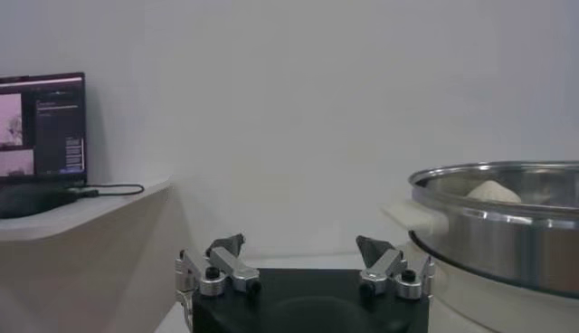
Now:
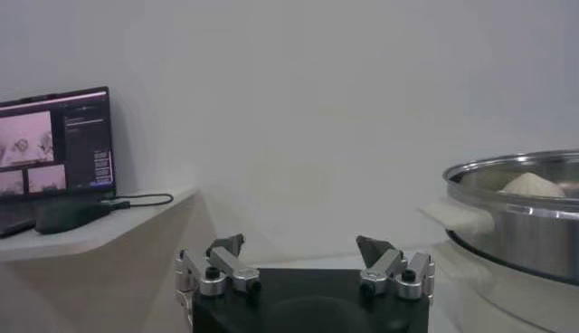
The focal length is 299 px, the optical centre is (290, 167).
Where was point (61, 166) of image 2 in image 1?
[30, 151]
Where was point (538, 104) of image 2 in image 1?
[507, 116]
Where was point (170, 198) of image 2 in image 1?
[141, 189]
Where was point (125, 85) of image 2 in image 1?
[102, 72]
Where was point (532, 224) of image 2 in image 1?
[485, 228]
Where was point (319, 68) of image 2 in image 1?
[300, 67]
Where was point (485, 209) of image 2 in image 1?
[442, 212]
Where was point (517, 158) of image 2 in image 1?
[480, 167]
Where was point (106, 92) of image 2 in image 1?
[82, 78]
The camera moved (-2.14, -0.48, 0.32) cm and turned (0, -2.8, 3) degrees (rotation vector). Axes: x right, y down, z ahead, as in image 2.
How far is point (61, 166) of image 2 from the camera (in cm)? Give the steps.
Match in image 1: (30, 151)
Lens distortion: small
With the camera's turn undone = (30, 151) rotated by (0, 2.8, -3) degrees = (54, 164)
Parallax in x = 54 - 61 = -7 px, too small to triangulate
Depth by eye ~ 70.6 cm
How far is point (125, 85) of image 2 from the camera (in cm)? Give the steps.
Match in image 1: (102, 72)
Lens distortion: small
With the camera's turn undone = (102, 72) rotated by (0, 2.8, -3) degrees = (117, 84)
Parallax in x = 117 - 125 = -8 px, too small to triangulate
Depth by eye ~ 71.9 cm
